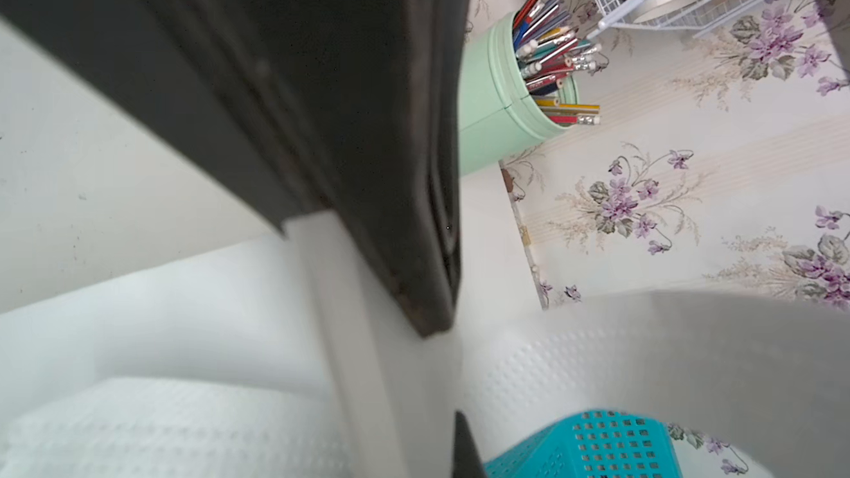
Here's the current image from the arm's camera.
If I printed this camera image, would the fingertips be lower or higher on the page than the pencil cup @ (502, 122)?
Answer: lower
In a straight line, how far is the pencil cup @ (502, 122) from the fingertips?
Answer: 0.278m
